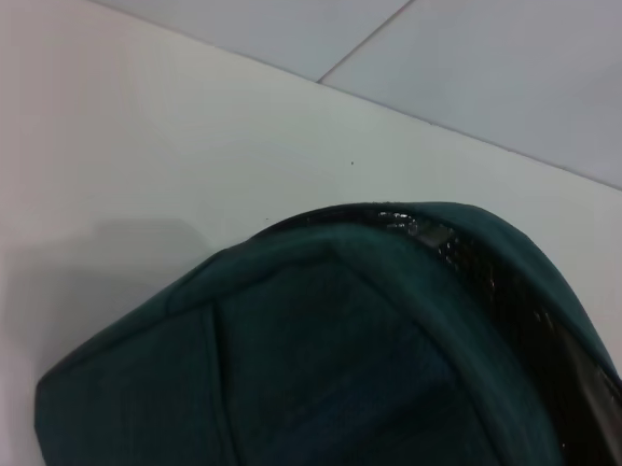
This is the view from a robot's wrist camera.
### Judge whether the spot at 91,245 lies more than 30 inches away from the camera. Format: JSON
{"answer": false}

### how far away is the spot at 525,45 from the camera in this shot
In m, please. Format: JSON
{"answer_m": 0.518}

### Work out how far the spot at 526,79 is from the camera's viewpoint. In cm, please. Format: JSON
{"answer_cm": 56.4}

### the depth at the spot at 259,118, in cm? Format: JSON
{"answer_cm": 45.1}

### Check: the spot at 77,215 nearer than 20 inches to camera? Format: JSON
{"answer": true}

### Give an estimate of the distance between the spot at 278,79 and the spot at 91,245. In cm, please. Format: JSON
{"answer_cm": 21.4}

